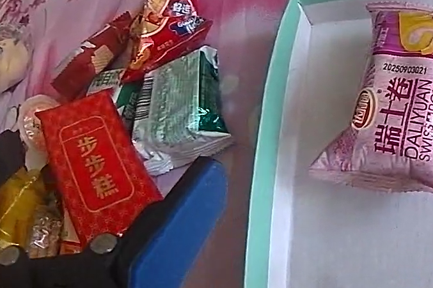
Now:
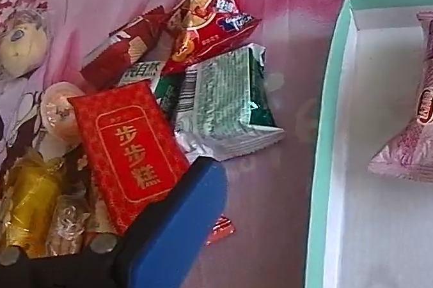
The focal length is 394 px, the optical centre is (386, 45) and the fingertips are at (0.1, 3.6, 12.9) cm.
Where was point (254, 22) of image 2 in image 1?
[206, 24]
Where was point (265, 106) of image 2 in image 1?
[216, 111]
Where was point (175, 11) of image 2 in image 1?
[136, 18]
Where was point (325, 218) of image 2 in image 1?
[268, 226]
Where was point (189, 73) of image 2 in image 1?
[147, 80]
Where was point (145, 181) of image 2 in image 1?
[104, 190]
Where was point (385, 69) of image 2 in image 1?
[336, 66]
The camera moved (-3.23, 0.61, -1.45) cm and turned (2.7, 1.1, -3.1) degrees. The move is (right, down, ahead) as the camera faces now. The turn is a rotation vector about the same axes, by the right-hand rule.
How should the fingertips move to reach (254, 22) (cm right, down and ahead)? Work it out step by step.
Same point in image 1: (206, 24)
Lens distortion: too large to triangulate
Estimated depth ≈ 24.0 cm
Right of the camera ≈ -8.4 cm
Down from the camera ≈ -1.5 cm
Offset = (right, down, depth) − fingertips = (-8.4, -1.5, 24.0) − (0.1, 3.6, 12.9) = (-8.5, -5.1, 11.1) cm
Between the fingers? no
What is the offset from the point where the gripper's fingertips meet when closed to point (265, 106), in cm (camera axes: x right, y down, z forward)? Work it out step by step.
Same point in image 1: (216, 111)
Lens distortion: too large to triangulate
Estimated depth ≈ 21.2 cm
Right of the camera ≈ -6.8 cm
Down from the camera ≈ 3.5 cm
Offset = (right, down, depth) − fingertips = (-6.8, 3.5, 21.2) − (0.1, 3.6, 12.9) = (-6.9, -0.1, 8.3) cm
Between the fingers? no
